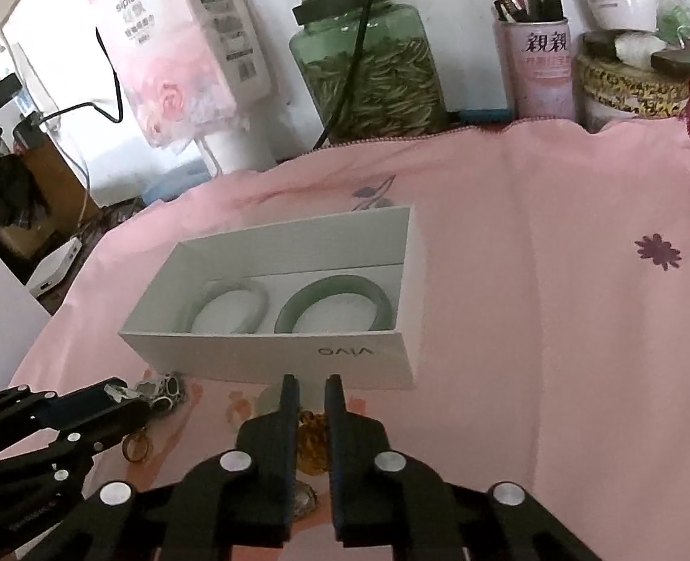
### From this vantage point, how far off is the point at <592, 282>?
1) 1303 mm
2) 686 mm
3) 190 mm
4) 361 mm
3)

### In three-dimensional space, how far apart are the point at <361, 381> and the point at <592, 282>?
1) 145 mm
2) 230 mm
3) 92 mm
1)

### What's the distance from my viewpoint to the point at <369, 551>?
1) 69 mm
2) 132 mm
2)

